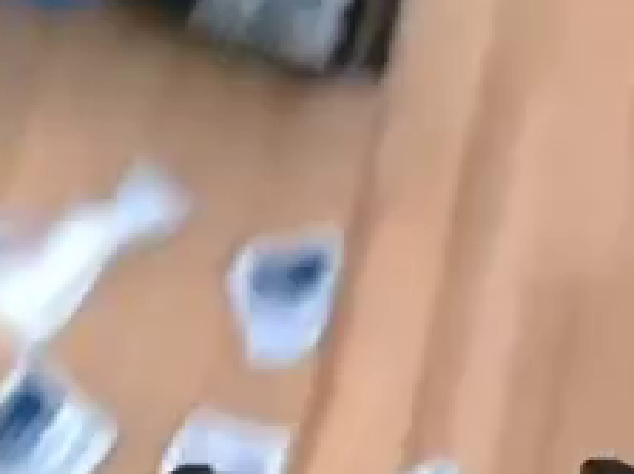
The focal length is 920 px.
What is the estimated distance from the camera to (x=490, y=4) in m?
0.46

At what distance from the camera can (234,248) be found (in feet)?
1.25

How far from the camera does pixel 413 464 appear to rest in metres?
0.39

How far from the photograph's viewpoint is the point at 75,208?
360 mm

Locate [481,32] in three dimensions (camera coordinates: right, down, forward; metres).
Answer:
(0.078, -0.096, 0.451)

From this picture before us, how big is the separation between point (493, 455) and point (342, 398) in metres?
0.08

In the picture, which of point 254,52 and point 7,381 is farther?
point 254,52

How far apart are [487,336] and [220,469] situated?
0.454 feet

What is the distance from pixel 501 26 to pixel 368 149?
0.10 metres

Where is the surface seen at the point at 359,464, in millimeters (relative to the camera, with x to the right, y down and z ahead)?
(18, 96, 382)

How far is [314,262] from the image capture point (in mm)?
393

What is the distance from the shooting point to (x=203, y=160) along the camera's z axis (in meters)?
0.39

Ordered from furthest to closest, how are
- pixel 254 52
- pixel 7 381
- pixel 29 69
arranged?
pixel 254 52 → pixel 29 69 → pixel 7 381

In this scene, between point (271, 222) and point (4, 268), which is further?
point (271, 222)

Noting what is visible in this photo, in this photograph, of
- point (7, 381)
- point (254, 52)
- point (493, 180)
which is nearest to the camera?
point (7, 381)

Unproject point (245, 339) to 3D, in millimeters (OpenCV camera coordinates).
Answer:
(-29, 42, 374)

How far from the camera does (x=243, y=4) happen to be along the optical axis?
0.38 metres

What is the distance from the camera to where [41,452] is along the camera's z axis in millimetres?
334

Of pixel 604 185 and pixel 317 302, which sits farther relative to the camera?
pixel 604 185

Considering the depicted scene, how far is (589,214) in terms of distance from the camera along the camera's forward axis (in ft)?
1.49

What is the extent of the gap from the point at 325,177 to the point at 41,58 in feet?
0.41

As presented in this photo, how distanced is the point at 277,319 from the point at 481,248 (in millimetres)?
107

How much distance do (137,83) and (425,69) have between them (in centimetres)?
13.4
